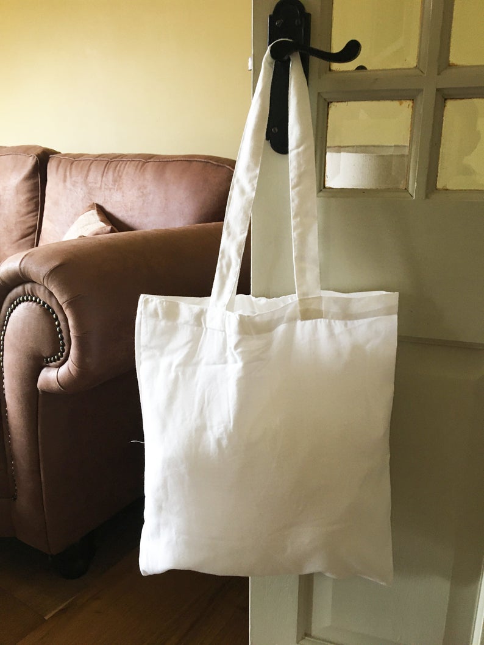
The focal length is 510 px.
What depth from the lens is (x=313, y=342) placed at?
58 centimetres

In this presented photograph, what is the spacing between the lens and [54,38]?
2.00 meters

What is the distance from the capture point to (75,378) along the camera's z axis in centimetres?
86

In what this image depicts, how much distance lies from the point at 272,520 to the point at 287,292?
0.92 ft

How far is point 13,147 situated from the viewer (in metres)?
1.86

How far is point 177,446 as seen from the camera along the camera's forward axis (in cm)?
59

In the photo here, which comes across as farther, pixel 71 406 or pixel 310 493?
pixel 71 406

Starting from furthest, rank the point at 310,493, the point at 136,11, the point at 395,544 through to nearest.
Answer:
the point at 136,11 → the point at 395,544 → the point at 310,493

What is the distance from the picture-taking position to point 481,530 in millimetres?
669

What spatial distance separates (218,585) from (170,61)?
164cm

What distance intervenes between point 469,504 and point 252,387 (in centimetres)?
34

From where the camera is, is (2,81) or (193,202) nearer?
(193,202)

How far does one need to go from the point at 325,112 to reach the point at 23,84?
1989 mm

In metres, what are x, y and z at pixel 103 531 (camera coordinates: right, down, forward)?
(-0.33, 0.49, 1.20)

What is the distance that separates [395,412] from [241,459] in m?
0.23

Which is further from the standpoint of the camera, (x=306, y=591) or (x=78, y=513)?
(x=78, y=513)

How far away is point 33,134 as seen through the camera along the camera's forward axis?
2174mm

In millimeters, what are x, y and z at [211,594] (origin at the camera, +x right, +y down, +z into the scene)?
(-62, 547, 1022)

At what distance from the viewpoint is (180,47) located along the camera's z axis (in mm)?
1739

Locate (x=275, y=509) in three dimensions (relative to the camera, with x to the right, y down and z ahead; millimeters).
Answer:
(39, 216, 586)

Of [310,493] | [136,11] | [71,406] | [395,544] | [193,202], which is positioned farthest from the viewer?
[136,11]

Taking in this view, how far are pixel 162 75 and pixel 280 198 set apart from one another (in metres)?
1.41

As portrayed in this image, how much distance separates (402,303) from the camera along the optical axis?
63 centimetres
